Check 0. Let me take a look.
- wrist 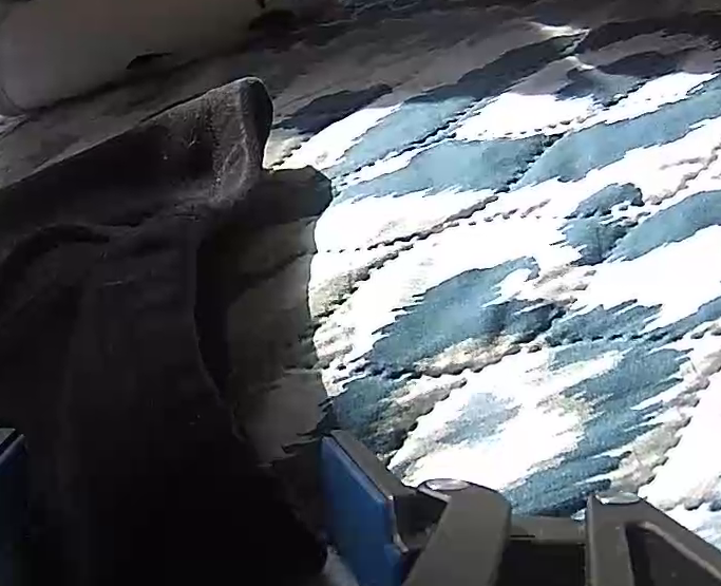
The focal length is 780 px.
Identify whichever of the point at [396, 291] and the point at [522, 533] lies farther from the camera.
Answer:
the point at [396, 291]
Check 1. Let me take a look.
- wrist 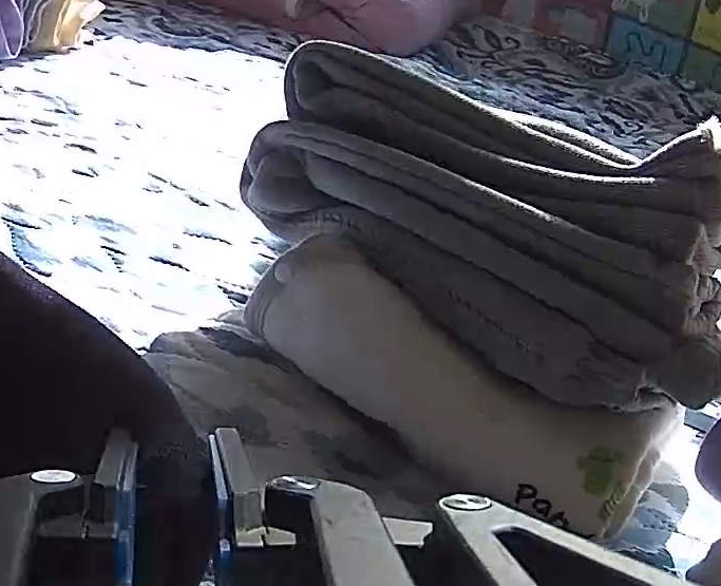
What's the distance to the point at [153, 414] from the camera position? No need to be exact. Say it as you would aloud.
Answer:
fifteen centimetres
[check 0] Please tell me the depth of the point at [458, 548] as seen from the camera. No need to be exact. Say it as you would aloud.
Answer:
eight centimetres
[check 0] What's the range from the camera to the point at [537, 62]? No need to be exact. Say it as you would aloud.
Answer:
twenty-six centimetres
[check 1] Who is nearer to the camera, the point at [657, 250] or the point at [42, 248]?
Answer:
the point at [657, 250]
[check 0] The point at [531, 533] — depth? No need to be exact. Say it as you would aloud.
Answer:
nine centimetres
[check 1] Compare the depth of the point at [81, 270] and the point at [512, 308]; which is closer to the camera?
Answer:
the point at [512, 308]
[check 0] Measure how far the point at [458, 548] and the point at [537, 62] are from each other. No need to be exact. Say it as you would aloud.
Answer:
twenty-one centimetres
